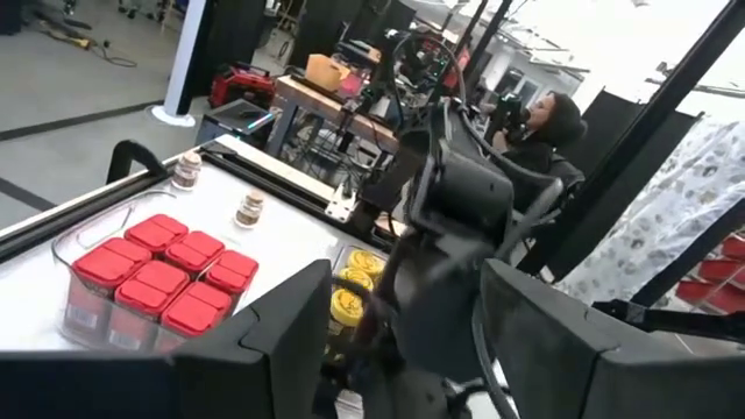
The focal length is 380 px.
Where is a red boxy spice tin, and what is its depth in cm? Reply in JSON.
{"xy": [148, 291], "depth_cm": 36.9}
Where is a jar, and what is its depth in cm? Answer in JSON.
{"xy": [184, 176], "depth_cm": 67.7}
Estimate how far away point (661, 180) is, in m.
3.00
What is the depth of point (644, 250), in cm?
274.0
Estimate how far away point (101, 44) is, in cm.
349.9
